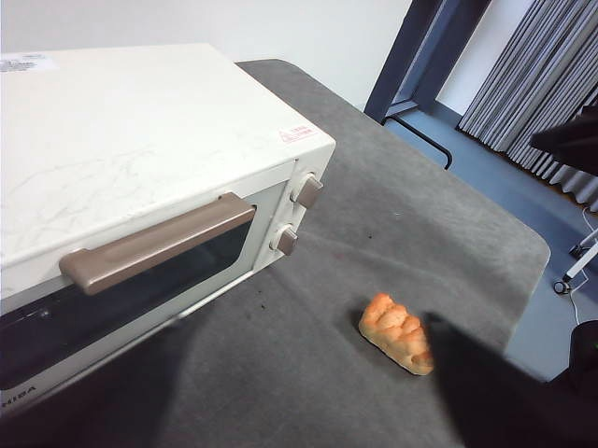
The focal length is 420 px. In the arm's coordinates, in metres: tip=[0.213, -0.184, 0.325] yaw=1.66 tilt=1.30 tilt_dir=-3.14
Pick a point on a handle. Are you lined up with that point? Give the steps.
Handle: pixel (154, 245)
Spot straight below the gripper: below the image
Gap right in the image ≈ -0.073 m
Gap up in the image ≈ 0.127 m
Image right, in the arm's axes = (cos(yaw), sin(yaw)) = (cos(1.66), sin(1.66)) = (-0.089, 0.996)
Image up, in the arm's axes = (-sin(yaw), cos(yaw)) = (-0.996, -0.089)
Move = gap right * image right + gap up * image up = -0.073 * (-0.089, 0.996) + 0.127 * (-0.996, -0.089) = (-0.120, -0.084) m
Goal = tip + move = (0.213, -0.184) + (-0.120, -0.084) = (0.093, -0.268) m
Length of the move = sqrt((-0.120)^2 + (-0.084)^2) = 0.146 m
Lined up (within 0.02 m)? 0.146 >= 0.02, so no
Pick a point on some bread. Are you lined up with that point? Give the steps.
Bread: pixel (398, 332)
Spot straight below the gripper: below the image
Gap right in the image ≈ 0.187 m
Gap up in the image ≈ 0.242 m
Image right, in the arm's axes = (cos(yaw), sin(yaw)) = (cos(1.66), sin(1.66)) = (-0.089, 0.996)
Image up, in the arm's axes = (-sin(yaw), cos(yaw)) = (-0.996, -0.089)
Move = gap right * image right + gap up * image up = 0.187 * (-0.089, 0.996) + 0.242 * (-0.996, -0.089) = (-0.258, 0.165) m
Goal = tip + move = (0.213, -0.184) + (-0.258, 0.165) = (-0.045, -0.019) m
Length of the move = sqrt((-0.258)^2 + 0.165^2) = 0.306 m
Lined up (within 0.02 m)? 0.306 >= 0.02, so no
